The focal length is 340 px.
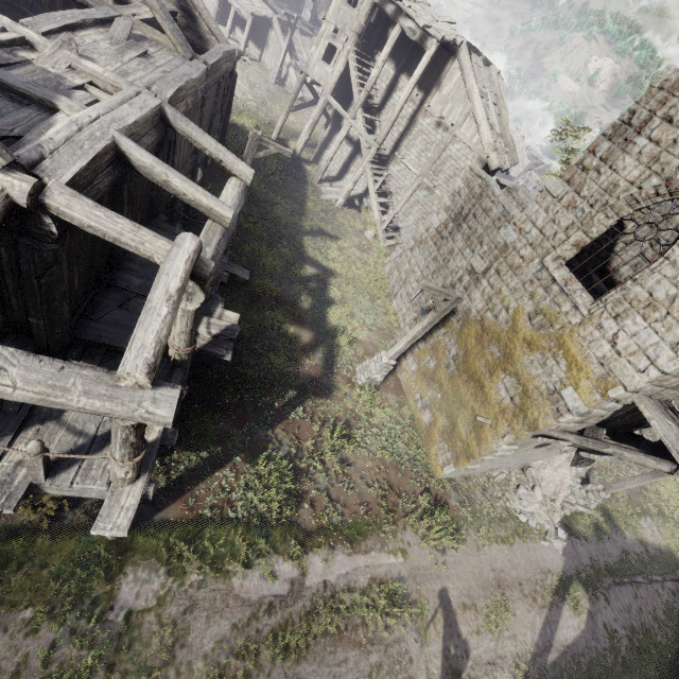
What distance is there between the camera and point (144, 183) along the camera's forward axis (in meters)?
8.25

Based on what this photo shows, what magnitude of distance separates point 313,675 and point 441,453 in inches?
277

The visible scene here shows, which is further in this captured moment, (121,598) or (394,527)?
(394,527)

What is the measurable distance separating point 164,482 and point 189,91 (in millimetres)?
10805

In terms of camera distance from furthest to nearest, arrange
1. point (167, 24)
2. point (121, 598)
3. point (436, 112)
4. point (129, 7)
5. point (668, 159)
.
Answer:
point (436, 112) > point (129, 7) > point (167, 24) > point (668, 159) > point (121, 598)

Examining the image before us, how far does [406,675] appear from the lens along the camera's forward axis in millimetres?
8039

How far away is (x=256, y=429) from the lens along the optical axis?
10.3m

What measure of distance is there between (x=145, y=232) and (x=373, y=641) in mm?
10147

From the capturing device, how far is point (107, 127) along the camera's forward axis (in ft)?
20.4

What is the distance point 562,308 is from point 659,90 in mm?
5438

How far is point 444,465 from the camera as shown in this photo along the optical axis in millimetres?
11797

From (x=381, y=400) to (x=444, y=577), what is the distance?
19.1ft

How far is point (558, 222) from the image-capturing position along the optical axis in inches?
381

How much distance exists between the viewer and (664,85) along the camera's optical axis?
803 centimetres

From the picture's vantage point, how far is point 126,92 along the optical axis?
720cm

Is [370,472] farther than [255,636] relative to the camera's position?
Yes

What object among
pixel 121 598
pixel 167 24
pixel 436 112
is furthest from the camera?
pixel 436 112

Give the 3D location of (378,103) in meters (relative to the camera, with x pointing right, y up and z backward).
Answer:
(2.40, 14.60, -21.00)

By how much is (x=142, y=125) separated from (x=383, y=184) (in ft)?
58.0

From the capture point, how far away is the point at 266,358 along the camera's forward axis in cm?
1227

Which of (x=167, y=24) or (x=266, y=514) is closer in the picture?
(x=266, y=514)

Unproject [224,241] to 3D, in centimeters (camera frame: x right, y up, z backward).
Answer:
(-251, 214, -739)

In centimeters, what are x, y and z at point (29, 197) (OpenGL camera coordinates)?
(-420, 191, -459)
